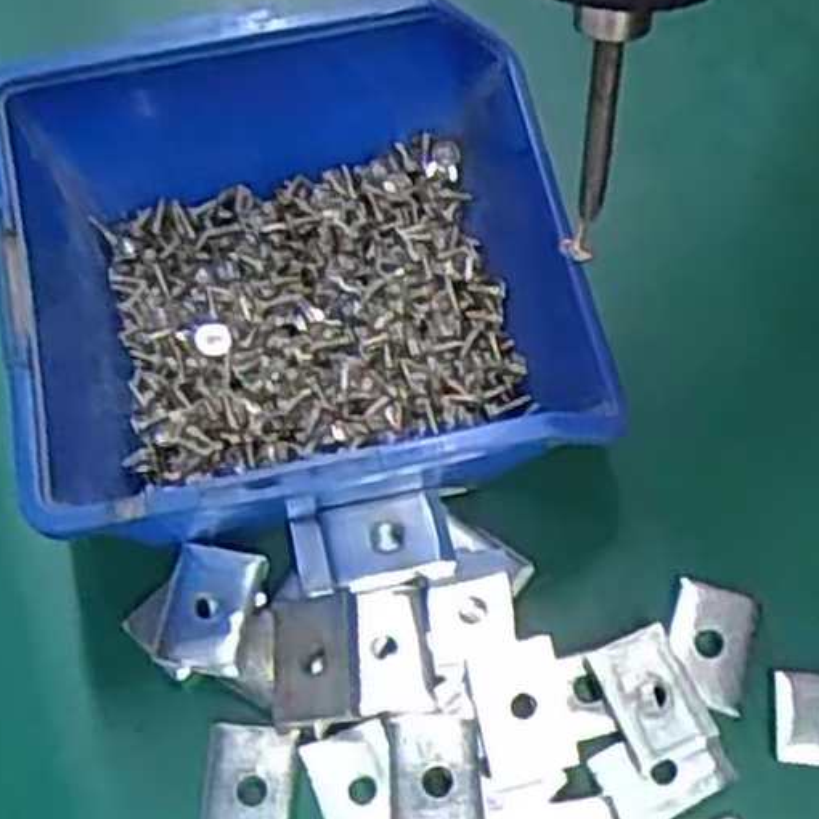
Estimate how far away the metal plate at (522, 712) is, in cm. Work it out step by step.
Edges: (508, 645), (539, 782)
True span ≈ 3.1 cm
Apparent span = √((539 - 508)² + (782 - 645)²) = 140 px
Focal length ≈ 1210 px
Distance = focal length × true span / apparent span = 1210 × 3.1 / 140 = 26.8 cm
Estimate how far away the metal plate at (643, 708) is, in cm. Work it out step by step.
Edges: (622, 638), (682, 757)
True span ≈ 3.0 cm
Apparent span = √((682 - 622)² + (757 - 638)²) = 133 px
Distance = focal length × true span / apparent span = 1210 × 3.0 / 133 = 27.3 cm
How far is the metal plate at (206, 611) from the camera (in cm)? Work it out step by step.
Edges: (208, 546), (183, 678)
True span ≈ 3.1 cm
Apparent span = √((208 - 183)² + (678 - 546)²) = 134 px
Distance = focal length × true span / apparent span = 1210 × 3.1 / 134 = 28.0 cm
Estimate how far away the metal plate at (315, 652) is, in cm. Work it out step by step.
Edges: (306, 597), (312, 728)
True span ≈ 2.9 cm
Apparent span = √((312 - 306)² + (728 - 597)²) = 131 px
Distance = focal length × true span / apparent span = 1210 × 2.9 / 131 = 26.8 cm
